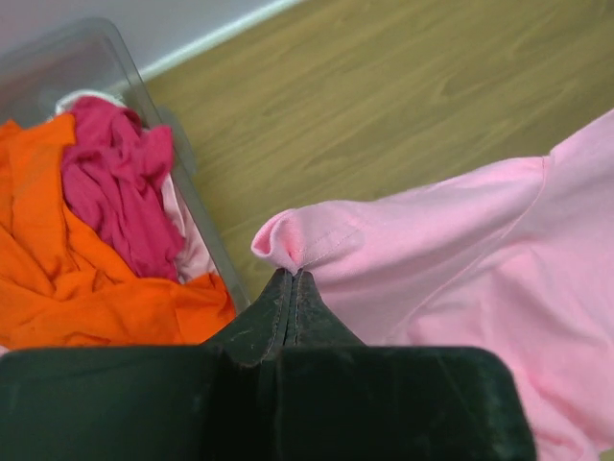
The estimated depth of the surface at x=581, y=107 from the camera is forty-three centimetres.
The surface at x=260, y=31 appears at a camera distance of fifty-one centimetres.
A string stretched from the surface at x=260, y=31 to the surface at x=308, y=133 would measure eighteen centimetres.
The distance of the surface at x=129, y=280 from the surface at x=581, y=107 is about fifty-two centimetres.
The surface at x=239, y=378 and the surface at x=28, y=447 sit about two centimetres from each other.
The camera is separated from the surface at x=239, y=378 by four centimetres.
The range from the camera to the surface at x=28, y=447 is three centimetres.
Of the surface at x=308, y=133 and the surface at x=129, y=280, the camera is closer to the surface at x=129, y=280.
